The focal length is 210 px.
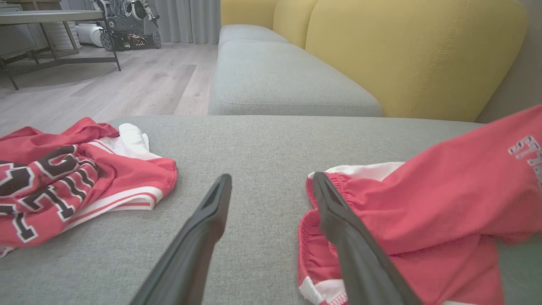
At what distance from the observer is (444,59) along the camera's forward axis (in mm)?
548

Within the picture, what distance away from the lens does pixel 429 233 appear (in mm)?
170

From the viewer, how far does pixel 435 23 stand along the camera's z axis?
544mm

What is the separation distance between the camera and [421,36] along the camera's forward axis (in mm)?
581

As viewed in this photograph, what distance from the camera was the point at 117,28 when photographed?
8.012 ft

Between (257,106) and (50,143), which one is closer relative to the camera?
(50,143)

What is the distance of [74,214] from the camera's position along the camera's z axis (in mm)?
191

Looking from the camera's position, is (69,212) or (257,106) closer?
(69,212)

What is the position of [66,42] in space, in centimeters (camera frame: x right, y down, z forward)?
(-229.4, -134.7, 217.3)

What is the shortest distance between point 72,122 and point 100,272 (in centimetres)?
131.8

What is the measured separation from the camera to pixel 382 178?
0.225 metres

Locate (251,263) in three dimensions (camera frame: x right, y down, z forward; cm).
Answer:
(-1.7, 9.0, 18.3)

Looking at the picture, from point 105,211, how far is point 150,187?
0.167ft

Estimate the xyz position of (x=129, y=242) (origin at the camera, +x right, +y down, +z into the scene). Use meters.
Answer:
(-0.132, 0.076, 0.189)

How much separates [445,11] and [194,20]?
3.503m

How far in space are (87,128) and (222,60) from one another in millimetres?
795

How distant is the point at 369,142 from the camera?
355 mm

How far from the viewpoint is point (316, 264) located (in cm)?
18.4

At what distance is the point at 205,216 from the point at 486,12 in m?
0.810

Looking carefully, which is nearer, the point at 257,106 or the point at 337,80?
the point at 257,106

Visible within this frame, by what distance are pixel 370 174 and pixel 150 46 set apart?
335.8 centimetres

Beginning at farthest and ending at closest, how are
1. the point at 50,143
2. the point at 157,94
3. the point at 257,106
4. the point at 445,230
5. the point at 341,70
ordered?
the point at 157,94 → the point at 341,70 → the point at 257,106 → the point at 50,143 → the point at 445,230

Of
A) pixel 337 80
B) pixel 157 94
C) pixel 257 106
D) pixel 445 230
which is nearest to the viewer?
pixel 445 230
